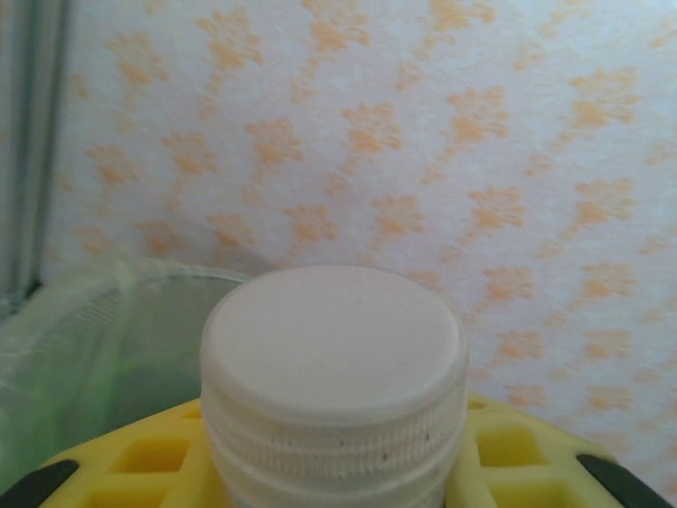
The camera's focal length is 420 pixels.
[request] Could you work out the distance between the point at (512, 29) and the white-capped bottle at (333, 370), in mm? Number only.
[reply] 351
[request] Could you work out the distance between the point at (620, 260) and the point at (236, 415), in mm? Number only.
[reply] 463
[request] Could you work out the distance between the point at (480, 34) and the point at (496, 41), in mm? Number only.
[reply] 14
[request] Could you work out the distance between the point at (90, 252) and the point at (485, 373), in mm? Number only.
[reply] 528
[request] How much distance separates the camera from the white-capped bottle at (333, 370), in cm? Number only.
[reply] 5.4
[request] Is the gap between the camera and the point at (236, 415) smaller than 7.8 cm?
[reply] yes
